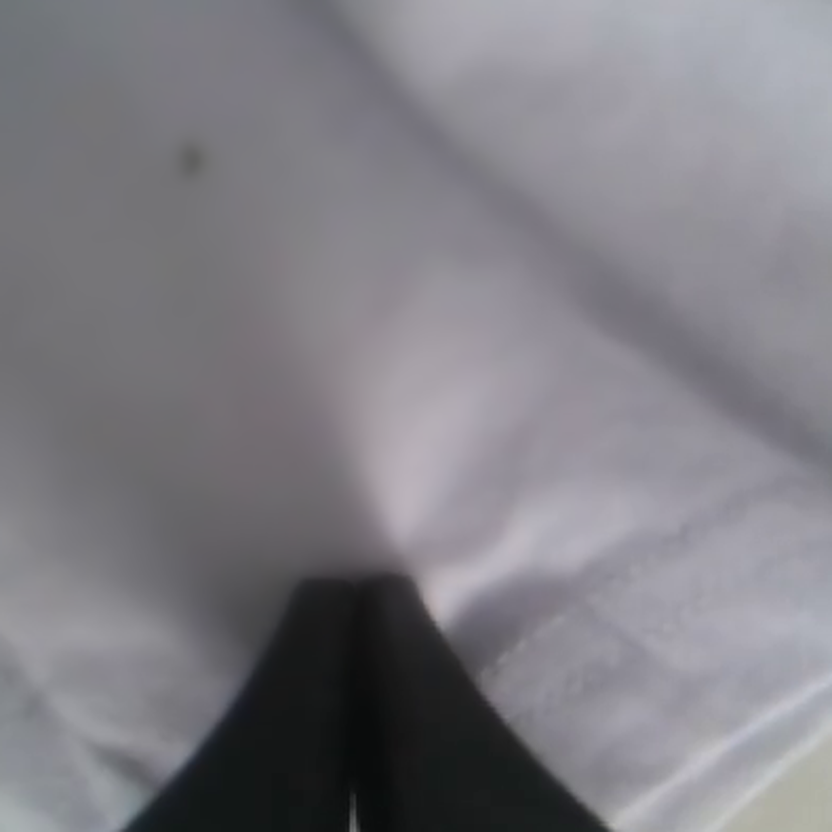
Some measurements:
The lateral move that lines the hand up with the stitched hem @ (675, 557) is 36 millimeters right.
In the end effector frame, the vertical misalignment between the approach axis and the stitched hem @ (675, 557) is 14 millimeters up.
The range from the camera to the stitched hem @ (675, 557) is 114 millimeters.
